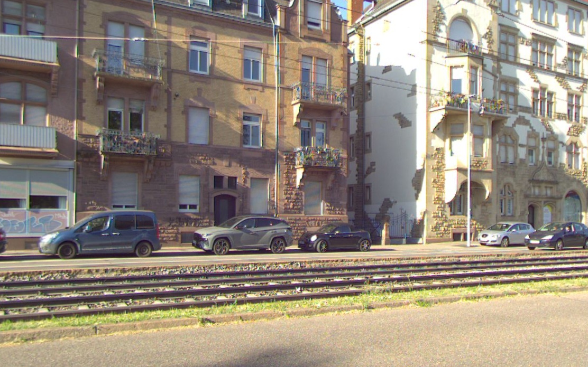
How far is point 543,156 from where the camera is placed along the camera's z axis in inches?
1558

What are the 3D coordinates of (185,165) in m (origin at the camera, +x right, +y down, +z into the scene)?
(-5.44, -0.84, 26.47)

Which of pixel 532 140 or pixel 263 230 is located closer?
pixel 263 230

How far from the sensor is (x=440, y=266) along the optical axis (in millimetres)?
15643

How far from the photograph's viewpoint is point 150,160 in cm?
2562

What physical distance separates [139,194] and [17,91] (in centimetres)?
664

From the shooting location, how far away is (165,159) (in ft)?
84.8

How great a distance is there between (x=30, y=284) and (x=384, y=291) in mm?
7939

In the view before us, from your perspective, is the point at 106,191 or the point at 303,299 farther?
the point at 106,191

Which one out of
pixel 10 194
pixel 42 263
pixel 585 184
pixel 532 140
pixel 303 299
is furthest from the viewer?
pixel 585 184

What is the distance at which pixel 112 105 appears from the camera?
2510cm

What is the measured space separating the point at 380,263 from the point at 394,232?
19.6m

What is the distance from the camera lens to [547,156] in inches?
1590

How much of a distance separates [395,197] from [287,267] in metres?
22.0

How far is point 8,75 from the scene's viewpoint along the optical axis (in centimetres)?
2315

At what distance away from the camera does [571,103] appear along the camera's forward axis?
137ft

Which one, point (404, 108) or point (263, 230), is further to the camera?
point (404, 108)

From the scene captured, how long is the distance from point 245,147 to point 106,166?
7.06m

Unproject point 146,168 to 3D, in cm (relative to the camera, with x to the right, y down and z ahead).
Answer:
(-699, -66, 2512)

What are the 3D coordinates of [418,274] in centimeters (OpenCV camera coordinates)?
(320, 224, 1318)

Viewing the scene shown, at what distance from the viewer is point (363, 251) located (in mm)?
21432

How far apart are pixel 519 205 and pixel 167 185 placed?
85.5 feet

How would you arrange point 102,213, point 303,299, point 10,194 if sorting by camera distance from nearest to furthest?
point 303,299 < point 102,213 < point 10,194
